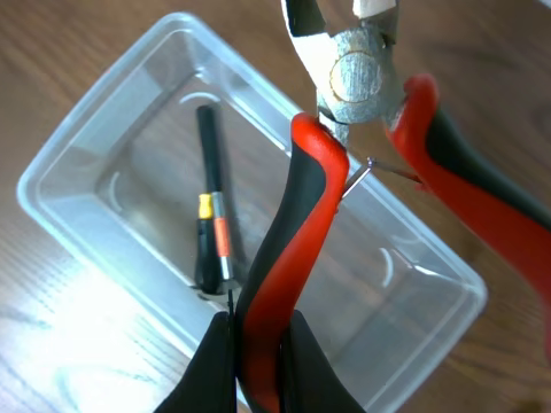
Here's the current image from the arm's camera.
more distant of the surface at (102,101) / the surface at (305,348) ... the surface at (102,101)
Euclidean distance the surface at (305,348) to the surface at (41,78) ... 38.5 cm
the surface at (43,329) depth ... 35.0 cm
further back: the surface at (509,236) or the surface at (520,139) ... the surface at (520,139)
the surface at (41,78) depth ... 34.3 cm
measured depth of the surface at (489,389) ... 39.1 cm
